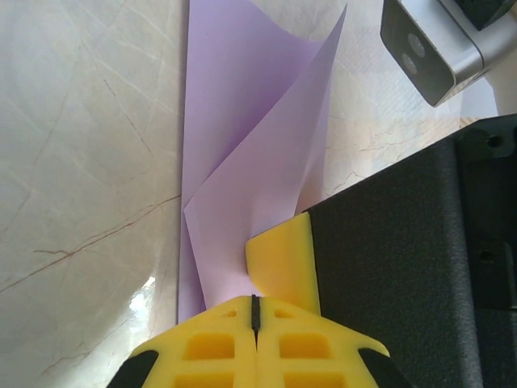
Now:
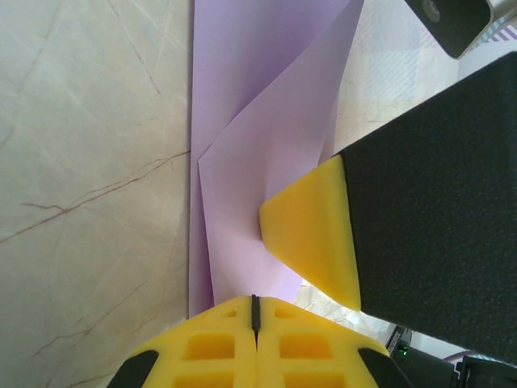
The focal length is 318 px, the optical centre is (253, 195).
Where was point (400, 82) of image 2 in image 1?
[395, 110]
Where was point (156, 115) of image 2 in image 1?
[147, 169]
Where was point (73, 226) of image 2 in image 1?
[76, 266]
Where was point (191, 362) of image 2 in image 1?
on the gripper
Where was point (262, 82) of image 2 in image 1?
[247, 129]
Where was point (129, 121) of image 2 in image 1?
[124, 177]
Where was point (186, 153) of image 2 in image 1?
[175, 198]
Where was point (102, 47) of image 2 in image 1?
[100, 121]
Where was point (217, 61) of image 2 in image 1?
[202, 117]
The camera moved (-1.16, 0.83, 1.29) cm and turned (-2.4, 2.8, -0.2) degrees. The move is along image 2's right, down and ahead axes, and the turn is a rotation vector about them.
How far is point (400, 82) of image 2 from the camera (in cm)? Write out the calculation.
Same point in image 1: (395, 110)
Lens distortion: small
Corrected for the turn = (395, 110) rotated by (2.4, -2.8, 0.2) degrees = (379, 98)
Disparity in x = 379 - 400 = -21 px
Pixels from centre = 379 - 253 = 126 px
Depth = (focal length × move right - pixels from centre × move ahead) / disparity = (318 × (-1.16) - 126 × 1.29) / (-21) = (-368.88 - 162.54) / (-21) = -531.42 / (-21) = 25.3 cm
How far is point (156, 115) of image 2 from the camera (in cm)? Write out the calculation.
Same point in image 1: (147, 169)
Lens distortion: small
Corrected for the turn = (147, 169) rotated by (2.4, -2.8, 0.2) degrees = (129, 155)
Disparity in y = 155 - 115 = 40 px
Pixels from centre = 155 - 195 = -40 px
Depth = (focal length × move down - pixels from centre × move ahead) / disparity = (318 × 0.83 - (-40) × 1.29) / 40 = (263.94 - (-51.6)) / 40 = 315.54 / 40 = 7.9 cm
